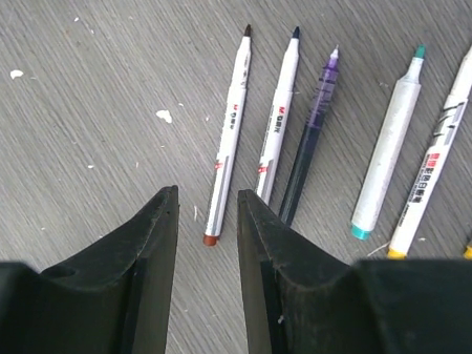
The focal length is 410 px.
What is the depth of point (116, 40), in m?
0.256
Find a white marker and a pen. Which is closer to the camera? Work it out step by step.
White marker: pixel (408, 87), depth ≈ 22.0 cm
Pen: pixel (223, 164), depth ≈ 24.7 cm
Compare the depths: 22.0 < 24.7
Closer: white marker
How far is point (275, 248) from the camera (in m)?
0.089
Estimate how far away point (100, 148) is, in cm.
27.1
